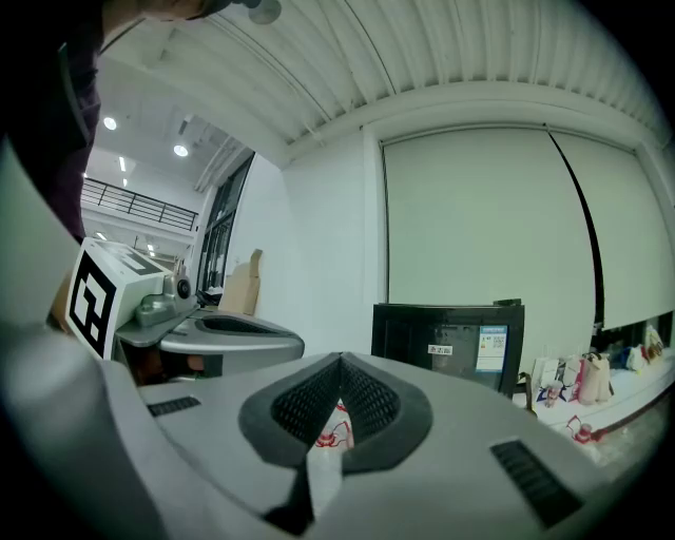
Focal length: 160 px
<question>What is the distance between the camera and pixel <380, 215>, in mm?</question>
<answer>Approximately 1068 mm.</answer>
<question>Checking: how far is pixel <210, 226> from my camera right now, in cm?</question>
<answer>Approximately 401.6 cm.</answer>
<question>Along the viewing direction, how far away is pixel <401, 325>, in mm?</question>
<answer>Approximately 422 mm.</answer>
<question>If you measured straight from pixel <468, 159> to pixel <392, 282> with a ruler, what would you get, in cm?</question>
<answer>Approximately 117.4 cm.</answer>
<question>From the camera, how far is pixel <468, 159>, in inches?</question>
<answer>Approximately 35.5 in.</answer>
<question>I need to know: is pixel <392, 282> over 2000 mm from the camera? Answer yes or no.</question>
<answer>No.</answer>
